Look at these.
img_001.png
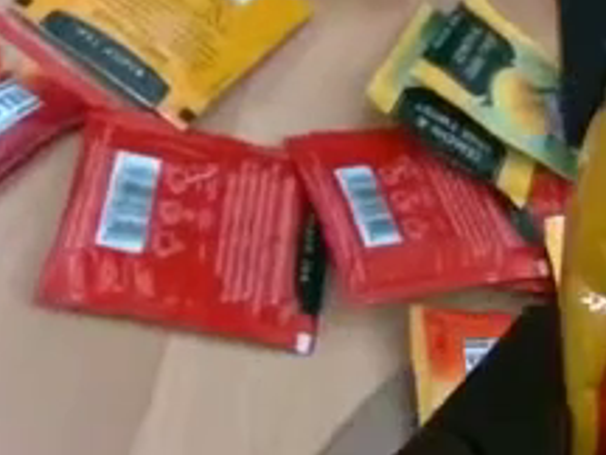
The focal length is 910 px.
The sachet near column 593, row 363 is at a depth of 80 mm.
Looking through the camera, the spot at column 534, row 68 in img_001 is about 343 mm away.
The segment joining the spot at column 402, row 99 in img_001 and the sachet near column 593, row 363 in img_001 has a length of 238 mm.
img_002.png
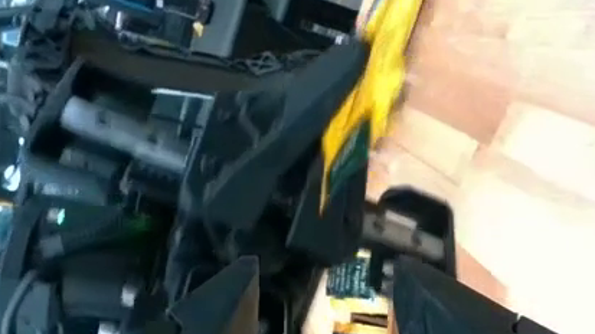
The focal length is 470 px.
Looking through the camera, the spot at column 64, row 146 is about 187 mm away.
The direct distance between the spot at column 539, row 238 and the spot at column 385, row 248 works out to 205 mm.
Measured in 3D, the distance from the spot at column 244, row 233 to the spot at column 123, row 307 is 90 mm.
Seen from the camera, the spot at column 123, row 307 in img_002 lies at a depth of 223 mm.
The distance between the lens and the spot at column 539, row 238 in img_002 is 356 mm.
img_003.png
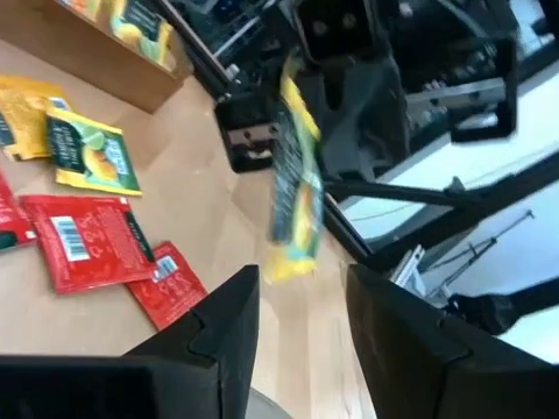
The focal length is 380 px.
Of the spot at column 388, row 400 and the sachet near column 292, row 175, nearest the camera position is the spot at column 388, row 400.
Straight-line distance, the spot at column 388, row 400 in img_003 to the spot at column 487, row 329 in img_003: 801 mm.
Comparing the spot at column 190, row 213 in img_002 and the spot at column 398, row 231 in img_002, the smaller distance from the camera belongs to the spot at column 190, row 213 in img_002.
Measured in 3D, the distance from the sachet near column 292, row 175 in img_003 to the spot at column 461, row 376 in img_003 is 108 mm.
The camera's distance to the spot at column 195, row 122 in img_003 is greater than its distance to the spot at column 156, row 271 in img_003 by 210 mm.
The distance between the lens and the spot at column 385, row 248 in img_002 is 212 mm.
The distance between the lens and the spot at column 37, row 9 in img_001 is 297 mm.
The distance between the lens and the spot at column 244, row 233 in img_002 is 179 mm.
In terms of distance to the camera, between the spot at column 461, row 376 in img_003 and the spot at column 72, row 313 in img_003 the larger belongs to the spot at column 72, row 313 in img_003.
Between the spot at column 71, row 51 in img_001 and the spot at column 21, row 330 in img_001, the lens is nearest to the spot at column 21, row 330 in img_001.
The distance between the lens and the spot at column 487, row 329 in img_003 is 751 mm.
